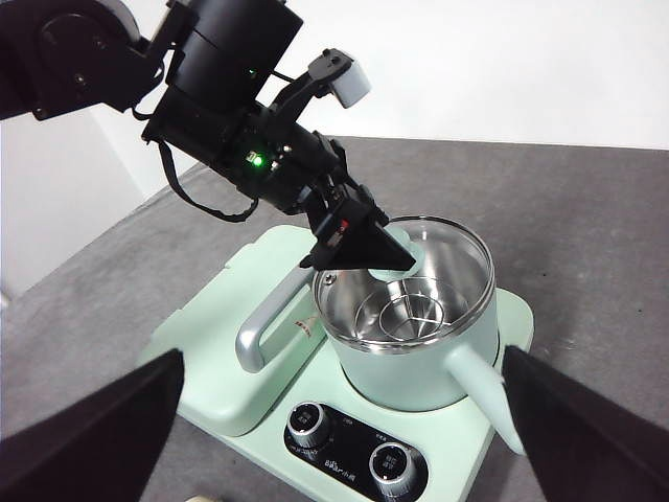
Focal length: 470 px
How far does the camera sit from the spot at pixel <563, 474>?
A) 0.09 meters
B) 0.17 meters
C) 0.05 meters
A
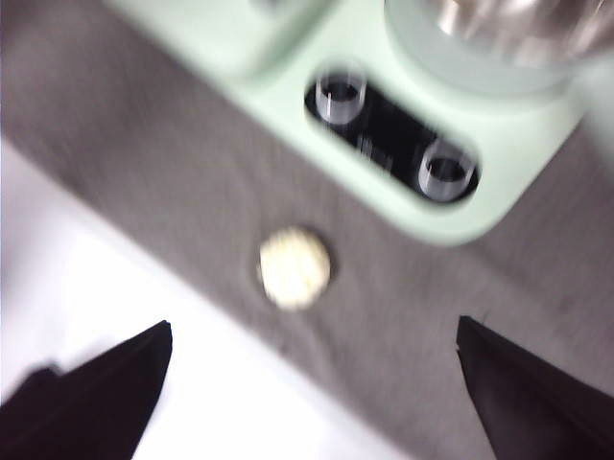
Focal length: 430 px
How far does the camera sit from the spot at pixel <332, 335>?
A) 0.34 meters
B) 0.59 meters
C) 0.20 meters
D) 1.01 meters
A
